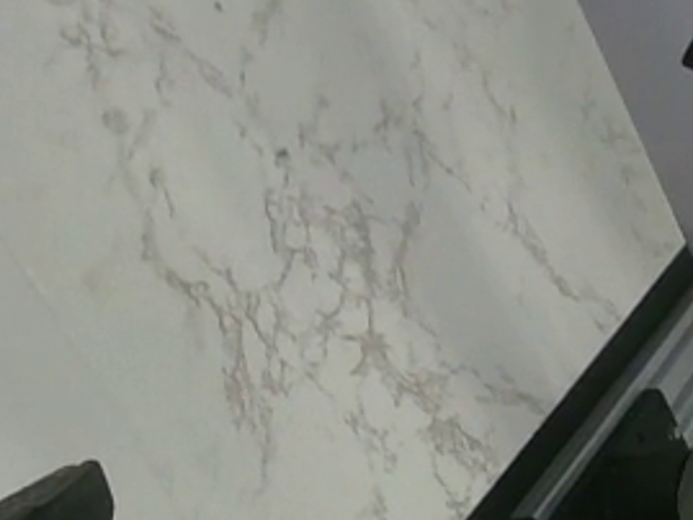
If you stretched a string from the spot at pixel <217, 214> straight to the spot at pixel <673, 408>, how long would it be? Give it in inches. Reply in plain English. -> Best guess: 16.3 inches.
how far the spot at pixel <488, 426> from the spot at pixel <635, 487>
Give it in inches. Reply in plain English. -> 4.4 inches or so.
Tell me the distance from the camera to the spot at pixel <462, 68>. Give it in inches. Reply in plain English. -> About 26.2 inches from the camera.
I need to know which is nearer the camera, the spot at pixel <673, 408> or the spot at pixel <488, 426>. Reply in plain English. -> The spot at pixel <488, 426> is in front.
Please report the distance between the lens and the spot at pixel <635, 487>. Give it in inches. Reply in plain English. -> About 24.7 inches.
How far back from the lens is the spot at pixel <310, 34>? Give it in inches. Reply in plain English. -> I'd estimate 22.7 inches.
